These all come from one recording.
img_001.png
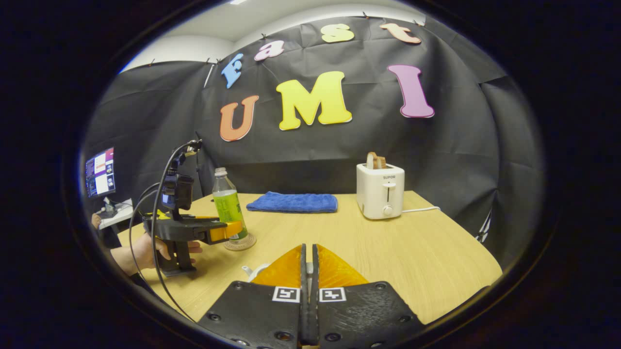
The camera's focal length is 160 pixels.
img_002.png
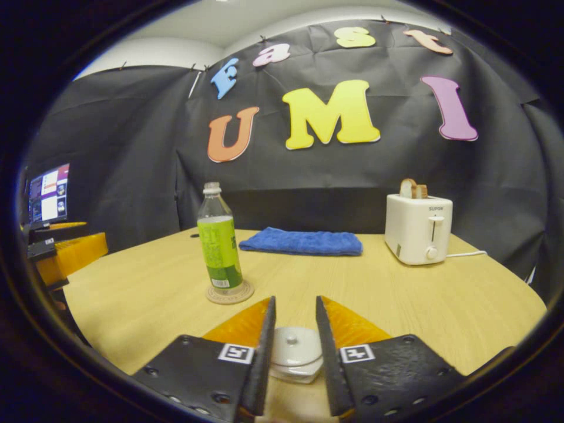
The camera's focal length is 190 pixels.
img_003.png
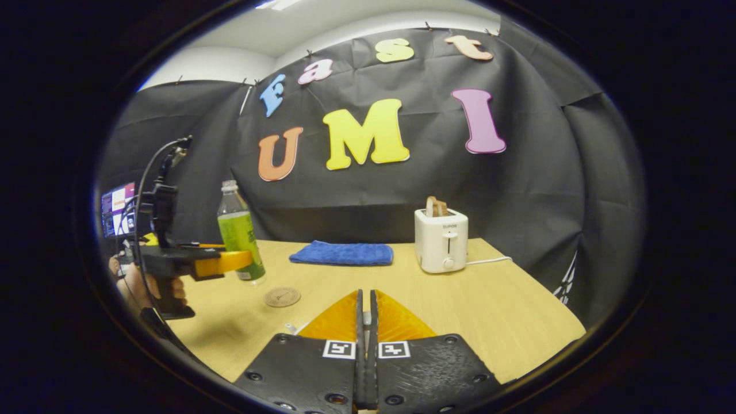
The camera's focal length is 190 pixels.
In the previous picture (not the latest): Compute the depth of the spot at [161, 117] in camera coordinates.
34.7 in.

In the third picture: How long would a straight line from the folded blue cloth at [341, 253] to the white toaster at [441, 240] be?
13.3 in.

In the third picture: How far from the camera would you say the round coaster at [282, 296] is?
14.1 in.

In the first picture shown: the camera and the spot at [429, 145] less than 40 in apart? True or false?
True.

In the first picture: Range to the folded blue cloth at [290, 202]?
23.5 in.

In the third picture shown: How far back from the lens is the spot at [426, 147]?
23.8 in.

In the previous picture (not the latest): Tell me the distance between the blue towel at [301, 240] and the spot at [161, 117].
48.1 in.

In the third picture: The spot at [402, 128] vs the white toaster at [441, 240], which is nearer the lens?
The white toaster at [441, 240].

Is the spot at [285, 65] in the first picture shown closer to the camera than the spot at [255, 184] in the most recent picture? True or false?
True.

